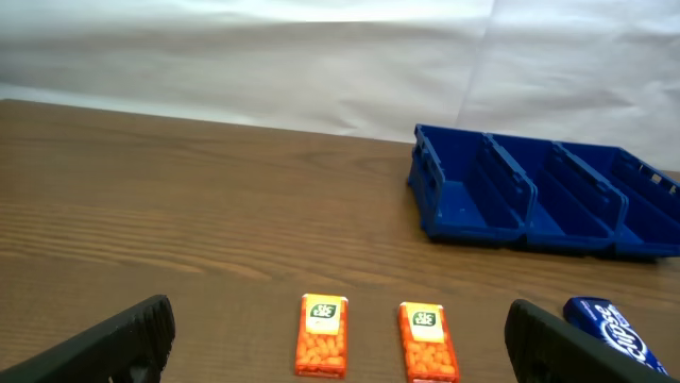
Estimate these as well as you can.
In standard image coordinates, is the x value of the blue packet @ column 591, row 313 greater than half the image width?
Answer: yes
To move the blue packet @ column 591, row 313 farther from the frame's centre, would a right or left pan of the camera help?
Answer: left
